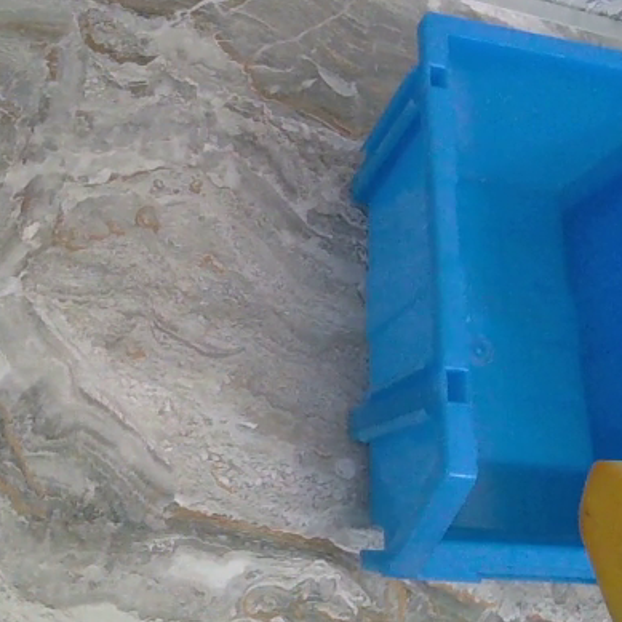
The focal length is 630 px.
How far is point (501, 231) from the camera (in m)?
0.379
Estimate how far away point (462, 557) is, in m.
0.256
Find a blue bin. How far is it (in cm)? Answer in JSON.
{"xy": [562, 192], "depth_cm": 38.9}
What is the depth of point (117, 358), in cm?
31.4
